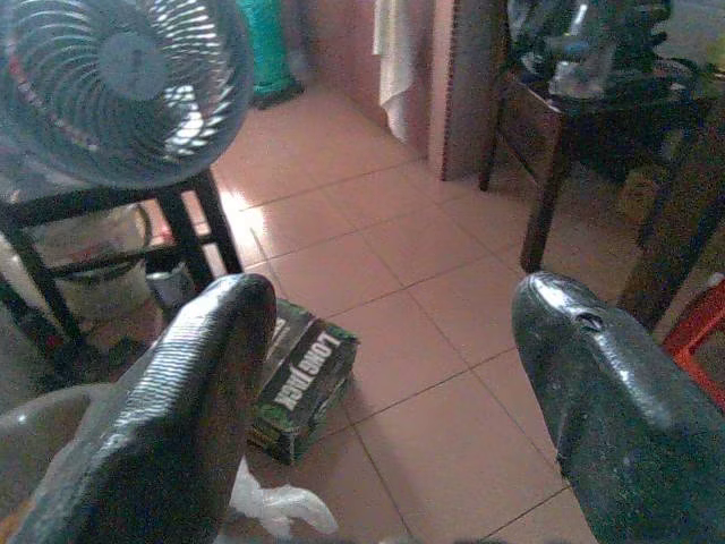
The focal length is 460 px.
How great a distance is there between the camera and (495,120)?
120.0 centimetres

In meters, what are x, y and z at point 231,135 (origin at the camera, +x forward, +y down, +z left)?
(0.492, -0.146, 0.143)

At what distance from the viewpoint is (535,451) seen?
31.59 inches

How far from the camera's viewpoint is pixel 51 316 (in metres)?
0.903

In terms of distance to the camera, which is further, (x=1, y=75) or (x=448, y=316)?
(x=448, y=316)

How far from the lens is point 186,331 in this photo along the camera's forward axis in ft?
0.228

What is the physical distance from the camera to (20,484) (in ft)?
1.621

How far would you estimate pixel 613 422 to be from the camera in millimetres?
63

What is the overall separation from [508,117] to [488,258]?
382mm

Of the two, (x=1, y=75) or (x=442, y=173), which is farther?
(x=442, y=173)

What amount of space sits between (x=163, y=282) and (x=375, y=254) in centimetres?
49.2

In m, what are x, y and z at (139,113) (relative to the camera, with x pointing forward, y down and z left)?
(0.435, -0.150, 0.214)

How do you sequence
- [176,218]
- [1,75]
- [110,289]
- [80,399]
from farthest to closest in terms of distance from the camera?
[110,289] > [176,218] > [80,399] > [1,75]

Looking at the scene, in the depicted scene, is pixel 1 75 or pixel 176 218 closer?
pixel 1 75

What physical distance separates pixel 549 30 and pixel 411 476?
37.21 inches

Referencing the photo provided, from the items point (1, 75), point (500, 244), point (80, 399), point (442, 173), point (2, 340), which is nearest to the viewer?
point (1, 75)

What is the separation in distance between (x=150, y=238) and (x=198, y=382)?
3.641 feet

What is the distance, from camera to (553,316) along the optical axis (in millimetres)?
80

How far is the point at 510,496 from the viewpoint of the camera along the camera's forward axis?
75.0 centimetres

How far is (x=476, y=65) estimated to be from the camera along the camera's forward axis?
1.215 metres

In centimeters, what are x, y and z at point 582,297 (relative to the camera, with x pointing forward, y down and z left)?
(8.1, 0.5, -3.9)

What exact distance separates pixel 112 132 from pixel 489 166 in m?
1.057
